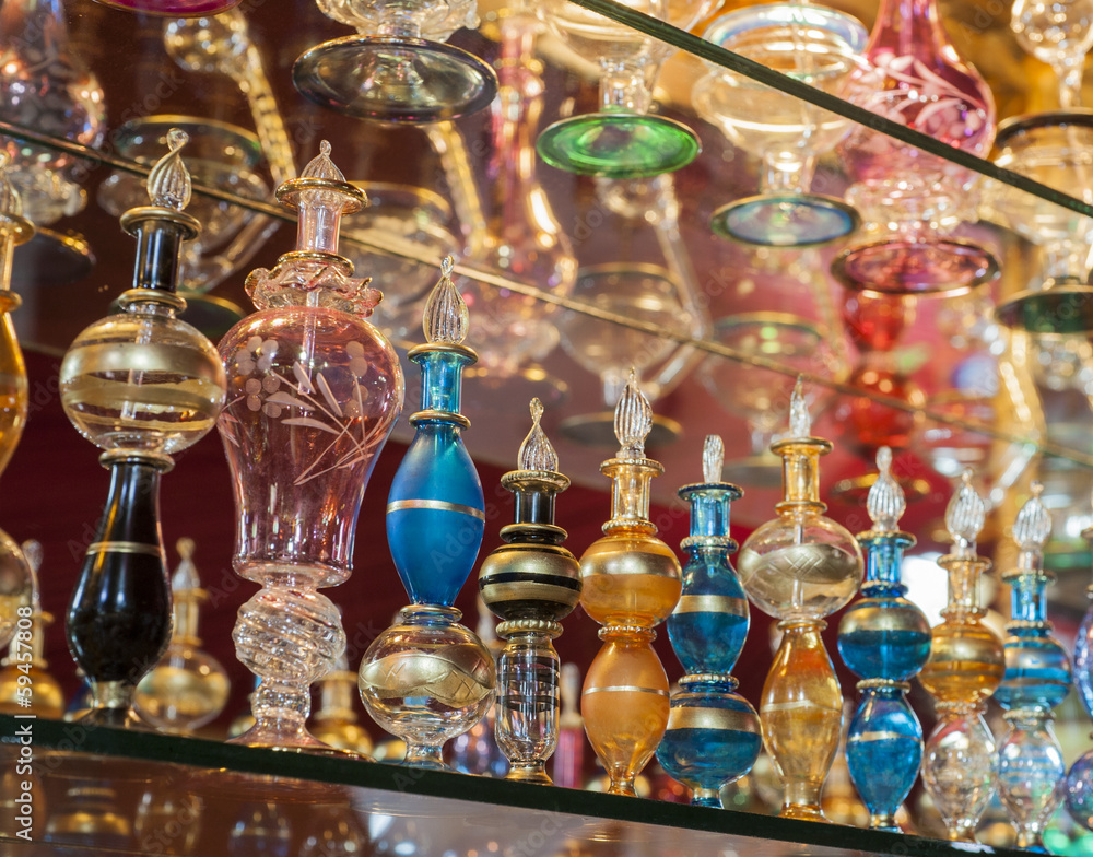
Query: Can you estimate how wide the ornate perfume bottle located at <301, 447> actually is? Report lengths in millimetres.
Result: 44
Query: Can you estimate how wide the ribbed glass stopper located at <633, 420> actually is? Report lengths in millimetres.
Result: 12
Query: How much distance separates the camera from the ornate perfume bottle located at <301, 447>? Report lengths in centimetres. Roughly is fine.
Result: 63
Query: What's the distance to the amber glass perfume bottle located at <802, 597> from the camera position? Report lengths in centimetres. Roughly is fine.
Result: 73
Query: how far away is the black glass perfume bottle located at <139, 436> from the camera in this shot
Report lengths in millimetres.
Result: 596
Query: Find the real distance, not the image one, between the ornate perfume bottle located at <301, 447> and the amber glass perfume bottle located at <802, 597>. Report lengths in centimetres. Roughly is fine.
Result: 20
